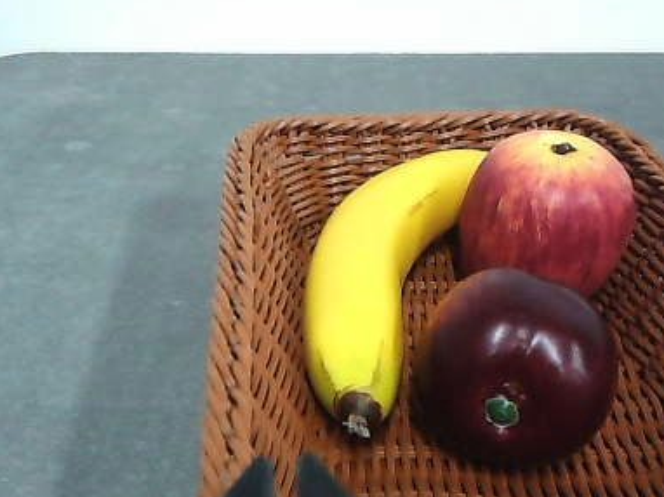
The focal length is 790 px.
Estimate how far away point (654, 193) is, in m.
0.339
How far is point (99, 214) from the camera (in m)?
0.444
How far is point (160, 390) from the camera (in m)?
0.316
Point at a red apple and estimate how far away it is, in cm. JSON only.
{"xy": [548, 205], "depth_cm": 30.8}
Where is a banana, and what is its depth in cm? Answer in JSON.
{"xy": [383, 226], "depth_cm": 32.8}
